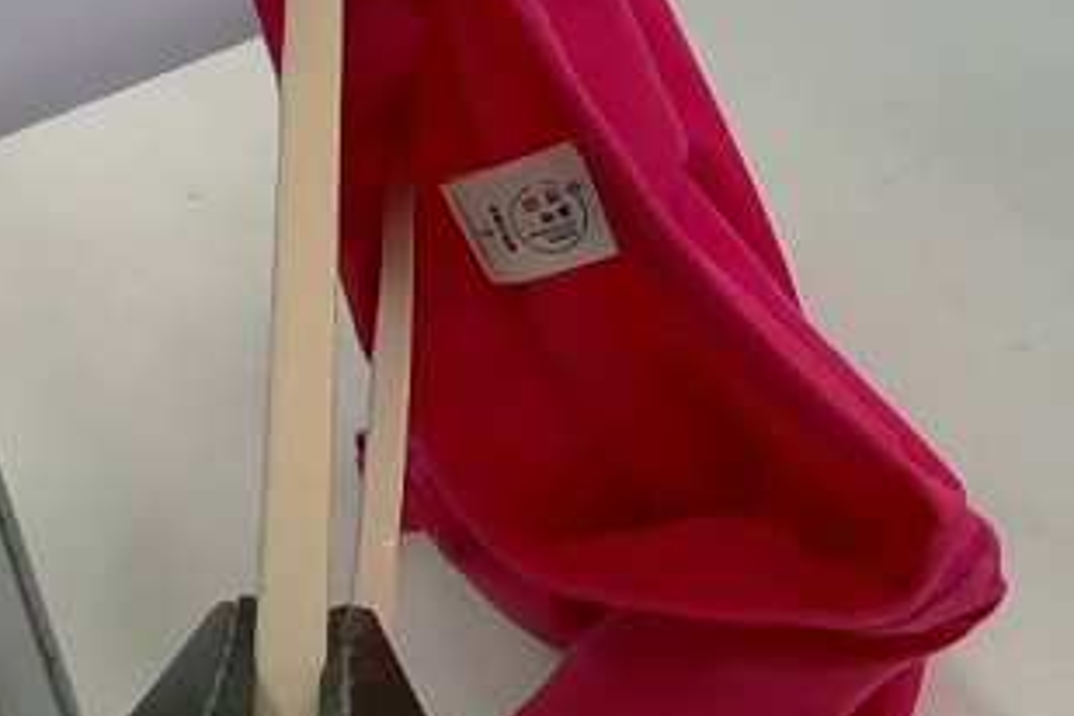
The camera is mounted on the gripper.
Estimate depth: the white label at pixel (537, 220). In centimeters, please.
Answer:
Approximately 22.7 centimeters
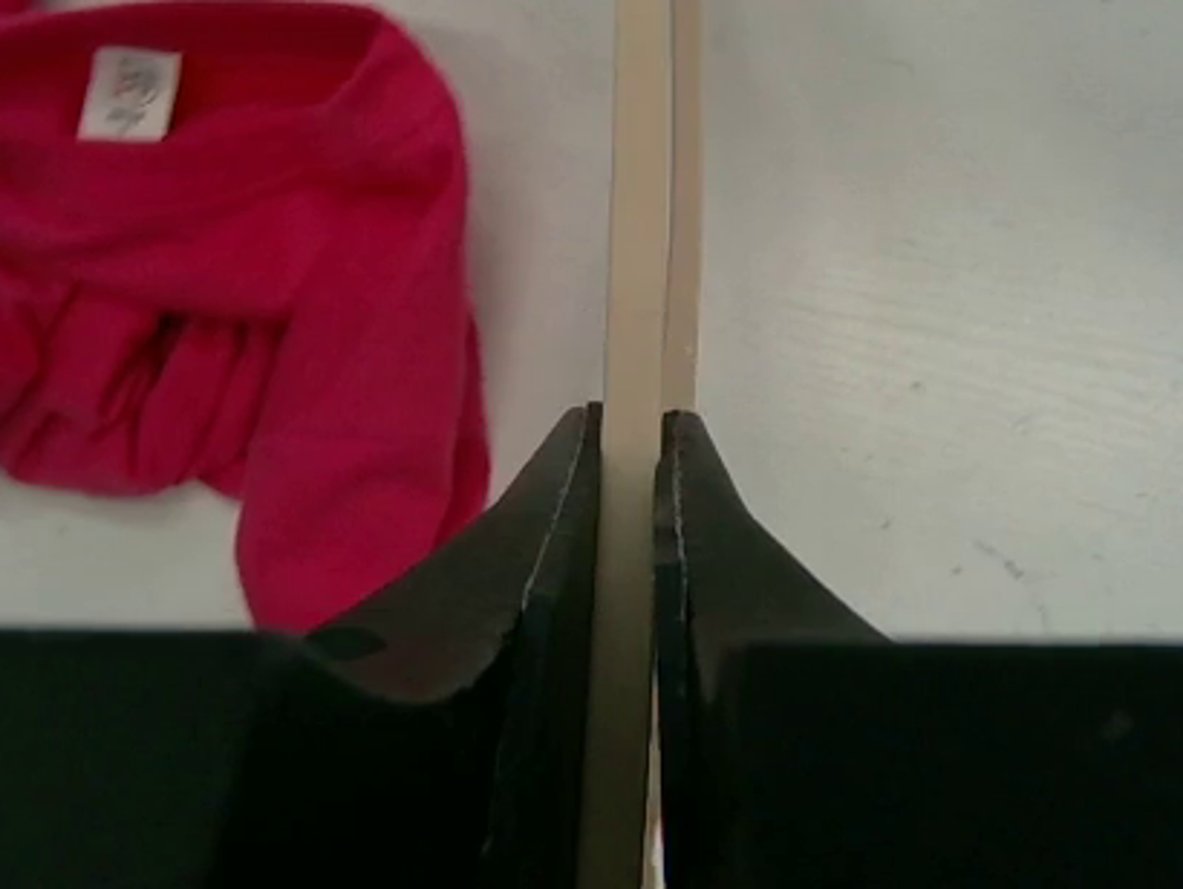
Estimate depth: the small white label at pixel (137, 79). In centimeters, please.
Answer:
Approximately 33.7 centimeters
